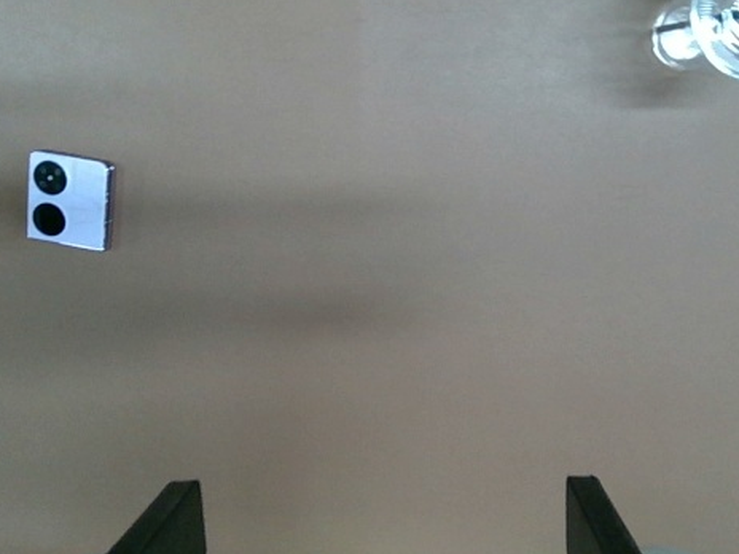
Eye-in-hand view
point 590,429 depth value: 604 mm
the phone at 70,198 depth value: 595 mm
camera range to point 722,164: 525 mm
point 40,37 distance to camera: 577 mm
point 314,492 camera range: 660 mm
point 574,241-point 588,484 closer to camera: Point 588,484
point 225,527 to the phone at 70,198 straight line: 376 mm
point 225,527 distance from viewpoint: 685 mm
